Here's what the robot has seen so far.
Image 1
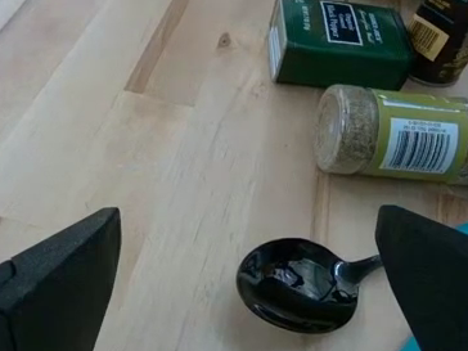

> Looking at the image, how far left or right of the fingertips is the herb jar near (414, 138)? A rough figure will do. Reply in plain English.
It's 8 cm right.
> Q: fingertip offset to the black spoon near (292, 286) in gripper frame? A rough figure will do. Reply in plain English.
Head 2 cm right, 5 cm down and 3 cm forward.
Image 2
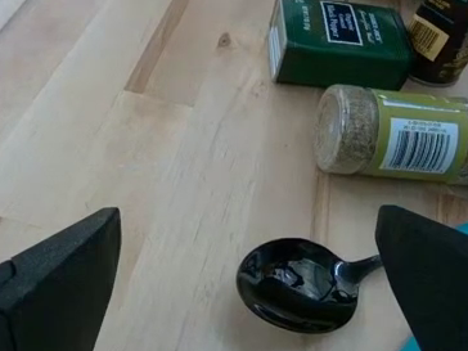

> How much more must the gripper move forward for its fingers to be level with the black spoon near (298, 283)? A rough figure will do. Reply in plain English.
Around 4 cm forward.
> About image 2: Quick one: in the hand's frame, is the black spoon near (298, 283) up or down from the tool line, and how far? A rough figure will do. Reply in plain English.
Roughly 5 cm down.
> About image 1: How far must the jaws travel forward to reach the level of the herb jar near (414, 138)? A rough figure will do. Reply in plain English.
The herb jar near (414, 138): 9 cm.
